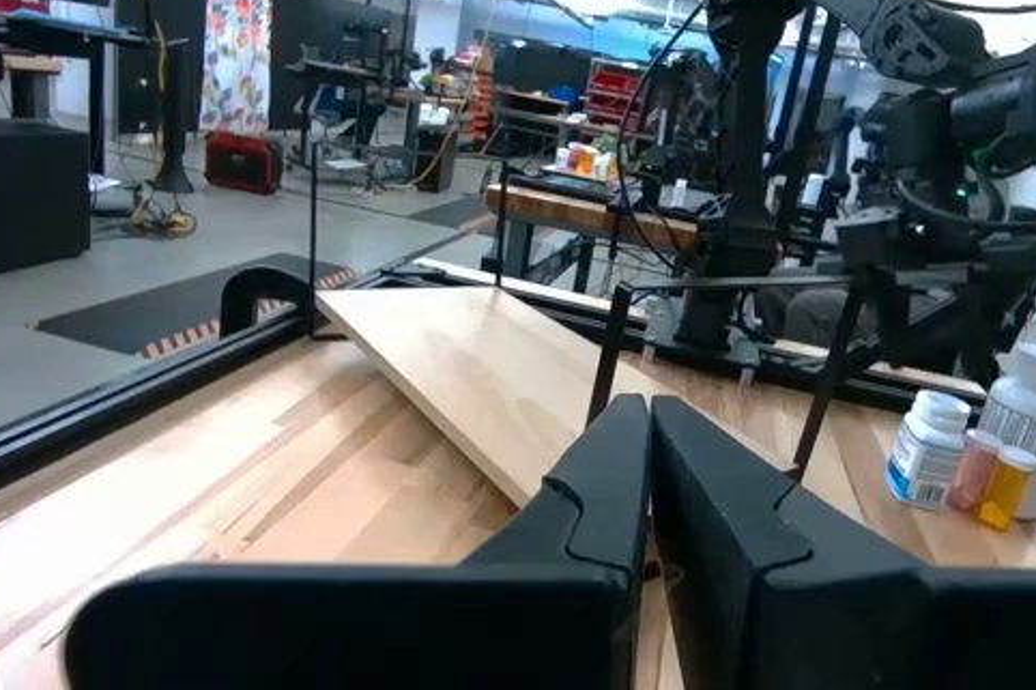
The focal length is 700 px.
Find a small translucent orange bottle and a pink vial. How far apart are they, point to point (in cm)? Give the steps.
Small translucent orange bottle: at (1017, 463), depth ≈ 51.7 cm
Pink vial: at (981, 441), depth ≈ 54.1 cm
Offset in the image plane ≈ 1.9 cm
Depth offset = 54.1 - 51.7 = 2.4 cm
Distance = sqrt(offset in the image plane^2 + depth offset^2) = sqrt(1.9^2 + 2.4^2) = 3.1 cm
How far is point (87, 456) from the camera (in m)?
0.41
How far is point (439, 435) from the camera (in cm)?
51.9
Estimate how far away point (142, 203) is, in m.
3.58
